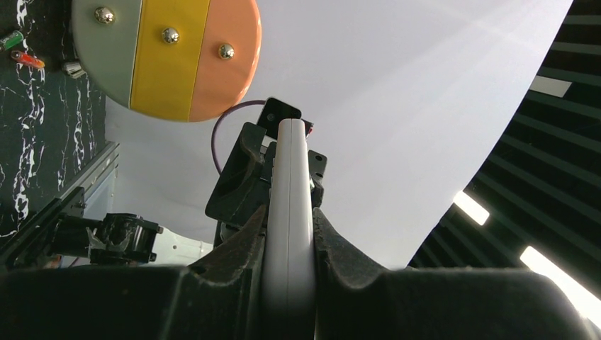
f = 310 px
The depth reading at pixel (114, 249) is 18.0 inches.
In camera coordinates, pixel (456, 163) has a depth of 33.9 inches.
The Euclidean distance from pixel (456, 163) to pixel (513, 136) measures 62.6 inches.
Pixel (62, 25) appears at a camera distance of 15.6 inches.
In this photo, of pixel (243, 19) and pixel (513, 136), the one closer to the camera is pixel (243, 19).
